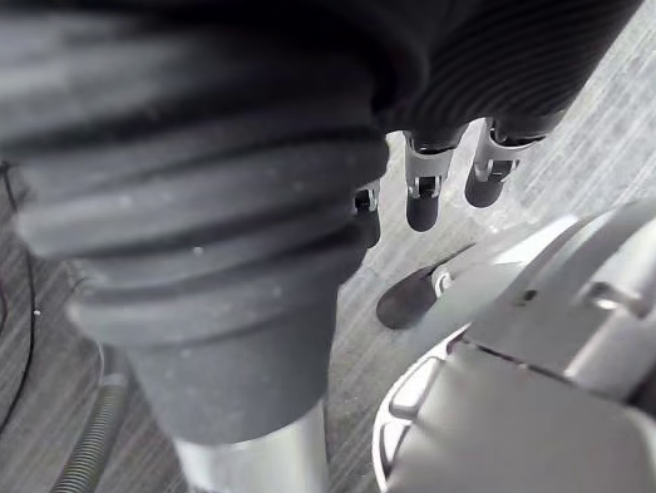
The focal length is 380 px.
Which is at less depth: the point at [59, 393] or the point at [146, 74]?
The point at [146, 74].
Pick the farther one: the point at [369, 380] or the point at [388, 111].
The point at [369, 380].
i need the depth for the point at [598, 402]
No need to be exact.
Approximately 9 cm.
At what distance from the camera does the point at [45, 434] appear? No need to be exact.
Approximately 64 cm.
